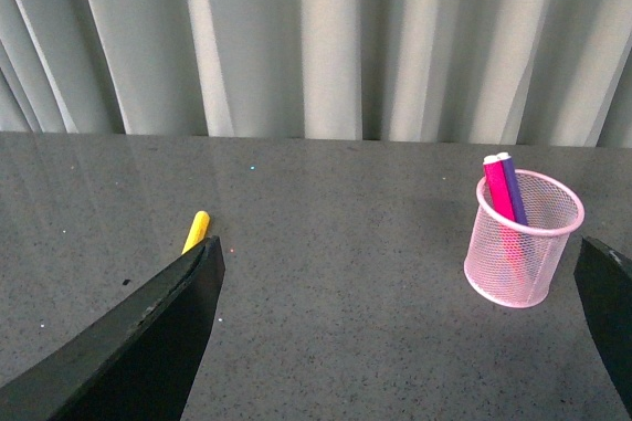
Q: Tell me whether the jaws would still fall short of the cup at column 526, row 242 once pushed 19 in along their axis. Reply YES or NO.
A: NO.
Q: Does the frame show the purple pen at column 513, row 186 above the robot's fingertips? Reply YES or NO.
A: YES.
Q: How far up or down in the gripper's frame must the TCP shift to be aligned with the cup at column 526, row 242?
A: Down: 16.7 cm.
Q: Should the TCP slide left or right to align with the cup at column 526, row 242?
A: Right.
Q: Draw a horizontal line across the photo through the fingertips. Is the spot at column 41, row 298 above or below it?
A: Below.
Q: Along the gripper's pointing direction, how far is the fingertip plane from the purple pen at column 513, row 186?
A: 24.0 cm.
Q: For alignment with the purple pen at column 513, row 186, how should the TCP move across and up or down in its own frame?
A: Right: 12.9 cm; down: 13.7 cm.
